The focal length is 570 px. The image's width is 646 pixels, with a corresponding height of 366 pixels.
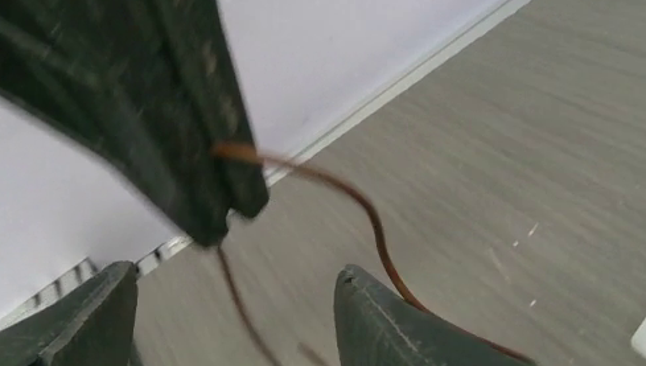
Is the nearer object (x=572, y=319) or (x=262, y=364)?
(x=572, y=319)

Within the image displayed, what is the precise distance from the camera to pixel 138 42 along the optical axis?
0.086 m

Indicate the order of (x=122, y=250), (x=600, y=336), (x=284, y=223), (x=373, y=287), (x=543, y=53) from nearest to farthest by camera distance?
1. (x=373, y=287)
2. (x=600, y=336)
3. (x=284, y=223)
4. (x=543, y=53)
5. (x=122, y=250)

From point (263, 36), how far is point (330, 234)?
0.827 ft

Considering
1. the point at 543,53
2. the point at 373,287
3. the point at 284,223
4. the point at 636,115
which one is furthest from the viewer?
the point at 543,53

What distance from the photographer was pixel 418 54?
2.556 feet

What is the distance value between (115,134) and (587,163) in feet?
1.543

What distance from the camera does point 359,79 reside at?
2.458 ft

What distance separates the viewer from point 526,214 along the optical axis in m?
0.485

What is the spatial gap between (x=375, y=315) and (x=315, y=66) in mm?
624

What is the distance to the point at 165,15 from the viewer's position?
0.087 metres

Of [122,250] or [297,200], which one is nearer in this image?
[297,200]

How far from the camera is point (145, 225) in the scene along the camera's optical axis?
27.00 inches

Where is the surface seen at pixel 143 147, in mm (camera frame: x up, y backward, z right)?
(6, -98, -32)

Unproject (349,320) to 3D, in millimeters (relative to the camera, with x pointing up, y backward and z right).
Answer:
(-31, -128, 5)

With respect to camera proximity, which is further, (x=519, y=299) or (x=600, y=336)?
(x=519, y=299)

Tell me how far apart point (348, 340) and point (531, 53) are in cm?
56.4

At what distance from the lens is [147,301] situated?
57.4 centimetres

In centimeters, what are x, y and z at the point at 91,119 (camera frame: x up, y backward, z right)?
(1.3, -10.8, -4.6)

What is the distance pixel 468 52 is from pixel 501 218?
250mm

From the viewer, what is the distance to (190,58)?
92 millimetres

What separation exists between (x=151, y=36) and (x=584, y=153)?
48.5 centimetres

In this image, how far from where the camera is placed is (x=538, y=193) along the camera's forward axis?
0.495 metres
